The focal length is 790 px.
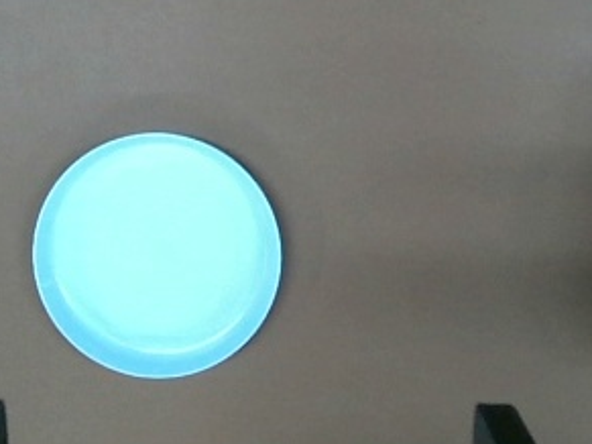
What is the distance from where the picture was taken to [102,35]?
1.916 feet

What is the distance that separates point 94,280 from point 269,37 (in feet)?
0.75

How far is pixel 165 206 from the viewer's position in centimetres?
60.3

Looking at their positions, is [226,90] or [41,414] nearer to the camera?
[226,90]

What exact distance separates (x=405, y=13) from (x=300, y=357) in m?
0.28

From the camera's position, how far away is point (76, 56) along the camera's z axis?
1.923 feet

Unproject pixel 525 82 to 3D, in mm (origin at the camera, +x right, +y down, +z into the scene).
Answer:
(174, -106, 593)

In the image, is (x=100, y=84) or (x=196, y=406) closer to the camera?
(x=100, y=84)

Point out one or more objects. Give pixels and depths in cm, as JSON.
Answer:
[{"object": "blue plate", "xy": [157, 255], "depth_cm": 60.9}]

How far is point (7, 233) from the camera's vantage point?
608mm

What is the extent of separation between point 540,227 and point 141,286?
0.31 meters

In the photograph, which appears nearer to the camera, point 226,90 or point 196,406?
point 226,90

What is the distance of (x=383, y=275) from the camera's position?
617 mm

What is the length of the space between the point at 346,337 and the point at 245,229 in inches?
4.57

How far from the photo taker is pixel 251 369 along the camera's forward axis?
0.63m

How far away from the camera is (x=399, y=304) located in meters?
0.62

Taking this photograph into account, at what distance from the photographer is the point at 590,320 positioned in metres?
0.62

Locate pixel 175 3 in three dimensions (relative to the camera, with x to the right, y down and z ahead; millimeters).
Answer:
(-91, -165, 581)
